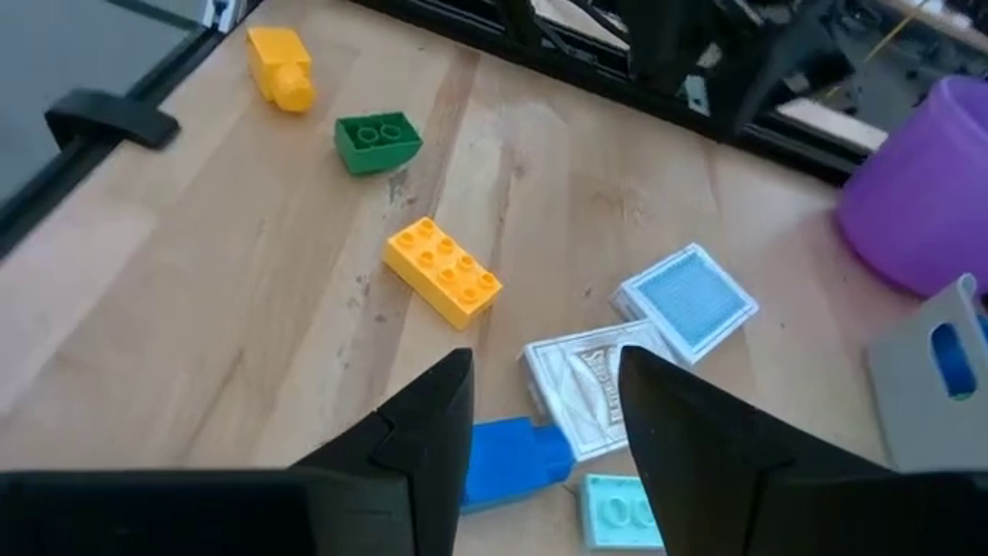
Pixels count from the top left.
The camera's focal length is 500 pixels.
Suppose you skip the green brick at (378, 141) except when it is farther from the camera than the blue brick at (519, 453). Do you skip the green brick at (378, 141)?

No

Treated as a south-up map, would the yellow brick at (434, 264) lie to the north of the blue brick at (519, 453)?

No

